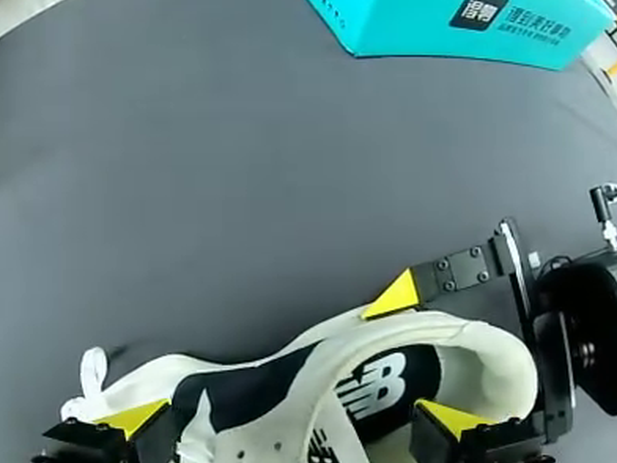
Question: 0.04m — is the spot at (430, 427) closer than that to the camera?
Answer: Nope

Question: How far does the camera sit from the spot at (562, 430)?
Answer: 0.119m

